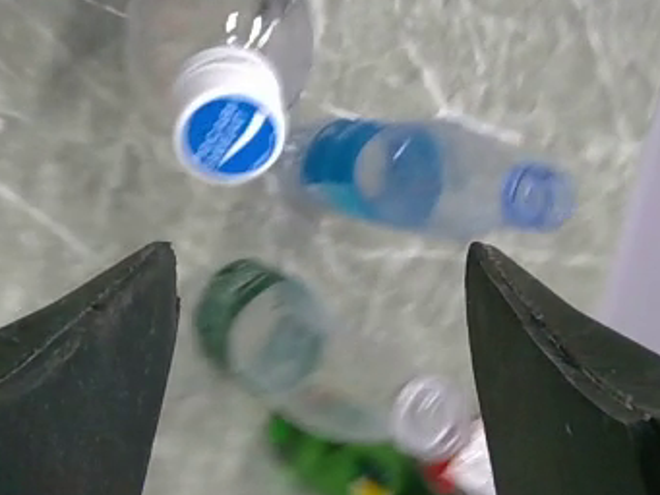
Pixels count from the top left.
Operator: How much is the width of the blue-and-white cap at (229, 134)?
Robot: 29 millimetres
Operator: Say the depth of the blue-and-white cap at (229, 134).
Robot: 201 millimetres
